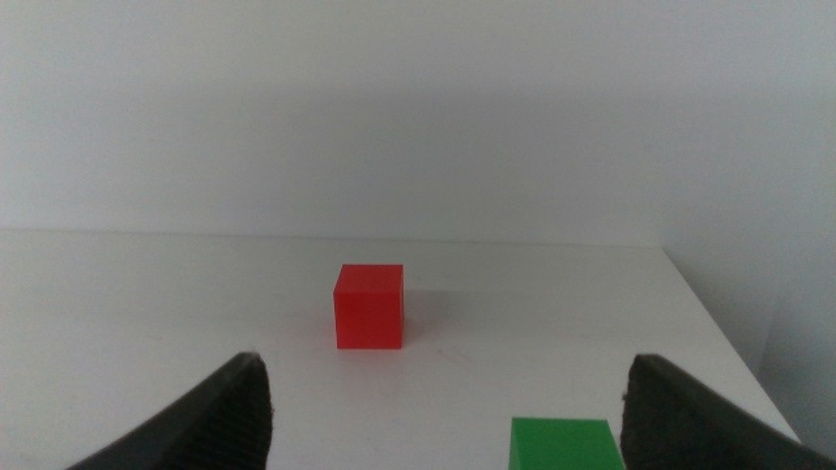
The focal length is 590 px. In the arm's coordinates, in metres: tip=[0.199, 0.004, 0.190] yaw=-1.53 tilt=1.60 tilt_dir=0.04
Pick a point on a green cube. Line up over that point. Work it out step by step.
Green cube: pixel (562, 443)
Going straight down, the gripper lands: below the image
Gap right in the image ≈ 0.061 m
Gap up in the image ≈ 0.134 m
Image right, in the arm's axes = (cos(yaw), sin(yaw)) = (cos(-1.53), sin(-1.53)) = (0.041, -0.999)
Image up, in the arm's axes = (-sin(yaw), cos(yaw)) = (0.999, 0.041)
Move = gap right × image right + gap up × image up = 0.061 × (0.041, -0.999) + 0.134 × (0.999, 0.041) = (0.136, -0.055) m
New position = tip + move = (0.199, 0.004) + (0.136, -0.055) = (0.335, -0.051) m
Length of the move = √(0.136² + (-0.055)²) = 0.147 m
Already lined up (within 0.02 m)? 0.147 ≥ 0.02, so no
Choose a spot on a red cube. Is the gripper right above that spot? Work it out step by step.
Red cube: pixel (369, 307)
Going straight down, the gripper lands: below the image
Gap right in the image ≈ -0.044 m
Gap up in the image ≈ 0.295 m
Image right, in the arm's axes = (cos(yaw), sin(yaw)) = (cos(-1.53), sin(-1.53)) = (0.041, -0.999)
Image up, in the arm's axes = (-sin(yaw), cos(yaw)) = (0.999, 0.041)
Move = gap right × image right + gap up × image up = -0.044 × (0.041, -0.999) + 0.295 × (0.999, 0.041) = (0.293, 0.056) m
New position = tip + move = (0.199, 0.004) + (0.293, 0.056) = (0.492, 0.060) m
Length of the move = √(0.293² + 0.056²) = 0.298 m
Lined up (within 0.02 m)? 0.298 ≥ 0.02, so no
